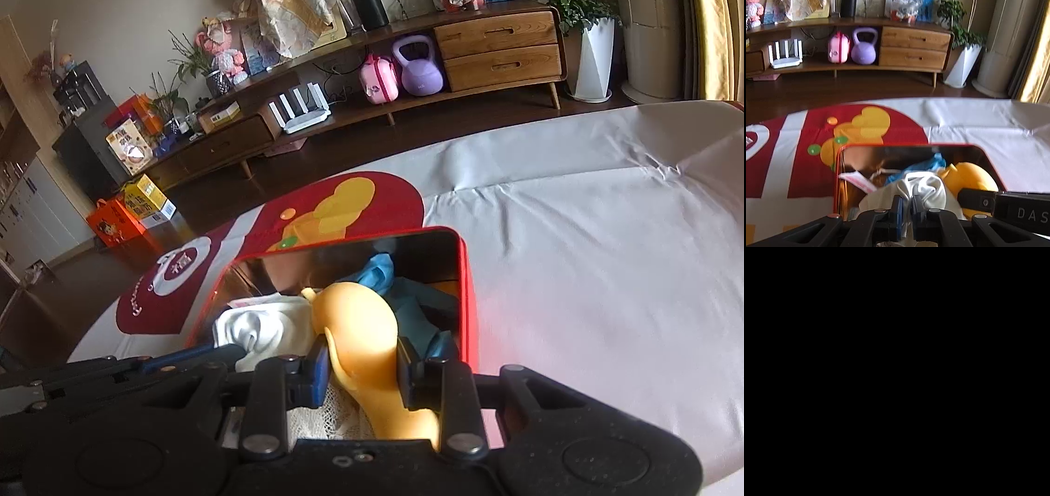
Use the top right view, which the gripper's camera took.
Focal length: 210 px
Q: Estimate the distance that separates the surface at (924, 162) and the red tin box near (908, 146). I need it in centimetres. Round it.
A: 3 cm
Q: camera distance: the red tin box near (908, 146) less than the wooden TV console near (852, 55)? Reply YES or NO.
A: YES
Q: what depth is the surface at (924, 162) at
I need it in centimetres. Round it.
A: 27 cm
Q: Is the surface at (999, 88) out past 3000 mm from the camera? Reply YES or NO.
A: NO
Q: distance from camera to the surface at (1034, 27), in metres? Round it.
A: 1.27 m
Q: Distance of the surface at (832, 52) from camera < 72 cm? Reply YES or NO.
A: NO
